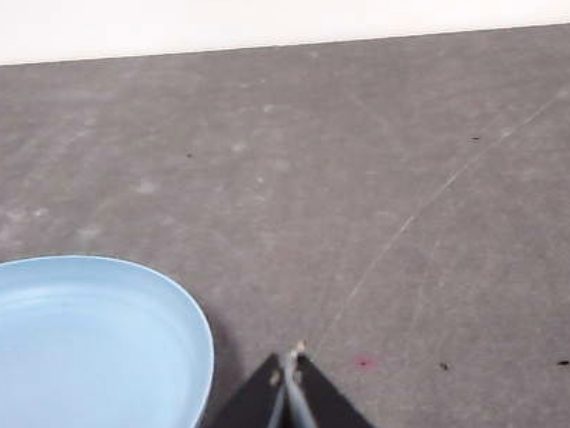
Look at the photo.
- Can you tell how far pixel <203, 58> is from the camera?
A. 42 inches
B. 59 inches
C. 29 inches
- C
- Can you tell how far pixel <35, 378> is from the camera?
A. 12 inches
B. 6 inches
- A
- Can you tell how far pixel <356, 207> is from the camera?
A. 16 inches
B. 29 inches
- A
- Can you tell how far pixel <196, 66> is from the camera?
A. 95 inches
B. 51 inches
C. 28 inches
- C
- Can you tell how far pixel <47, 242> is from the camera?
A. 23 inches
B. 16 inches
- B
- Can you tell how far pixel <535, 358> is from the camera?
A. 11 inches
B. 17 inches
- A
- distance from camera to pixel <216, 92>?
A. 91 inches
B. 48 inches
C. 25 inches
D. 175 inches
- C
